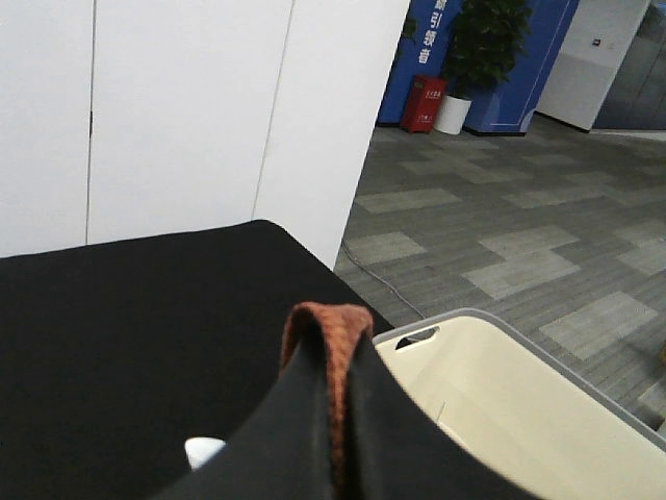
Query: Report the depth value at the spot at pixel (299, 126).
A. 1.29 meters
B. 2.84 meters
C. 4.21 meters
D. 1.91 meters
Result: A
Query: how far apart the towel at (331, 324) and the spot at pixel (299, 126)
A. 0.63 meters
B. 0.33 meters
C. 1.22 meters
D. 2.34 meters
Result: C
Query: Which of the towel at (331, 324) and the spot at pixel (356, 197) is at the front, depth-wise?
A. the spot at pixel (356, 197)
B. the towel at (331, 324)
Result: B
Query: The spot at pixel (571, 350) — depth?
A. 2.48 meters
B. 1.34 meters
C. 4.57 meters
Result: A
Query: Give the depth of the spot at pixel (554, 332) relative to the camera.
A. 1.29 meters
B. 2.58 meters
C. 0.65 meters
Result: B
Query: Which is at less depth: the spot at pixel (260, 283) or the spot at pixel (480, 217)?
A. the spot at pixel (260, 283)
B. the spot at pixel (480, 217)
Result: A
